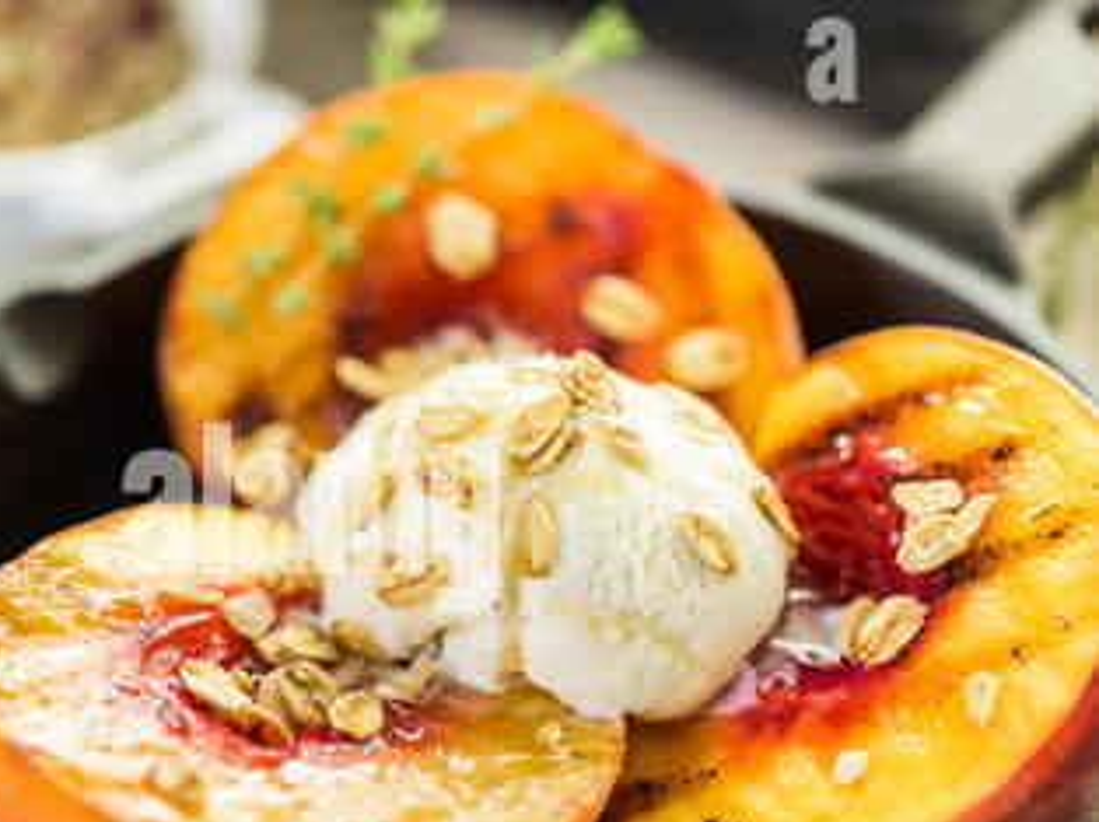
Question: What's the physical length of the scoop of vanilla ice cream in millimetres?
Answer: 53 millimeters.

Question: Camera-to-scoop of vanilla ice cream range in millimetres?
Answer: 328 millimeters.

